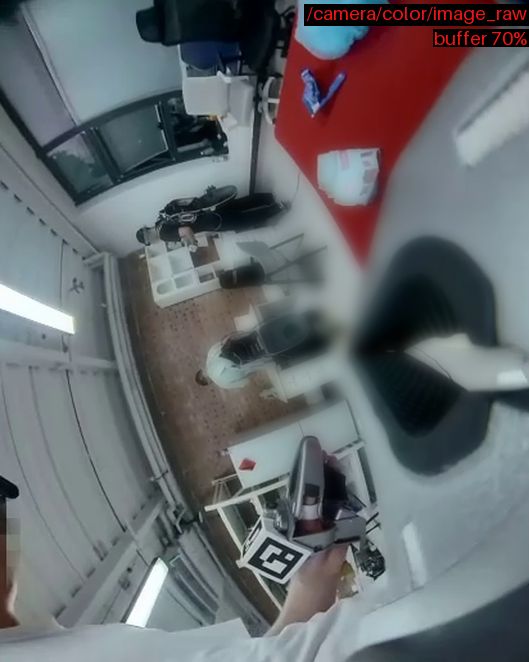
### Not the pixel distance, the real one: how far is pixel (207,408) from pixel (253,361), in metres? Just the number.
1.26

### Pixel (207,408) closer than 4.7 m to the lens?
Yes.

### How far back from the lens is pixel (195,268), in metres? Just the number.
2.63

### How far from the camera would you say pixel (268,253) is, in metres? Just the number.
1.64

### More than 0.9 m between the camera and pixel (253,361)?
Yes.

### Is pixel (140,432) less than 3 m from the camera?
Yes.

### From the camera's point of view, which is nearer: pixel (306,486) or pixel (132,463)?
pixel (306,486)

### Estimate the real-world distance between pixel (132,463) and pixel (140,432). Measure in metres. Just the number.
0.58

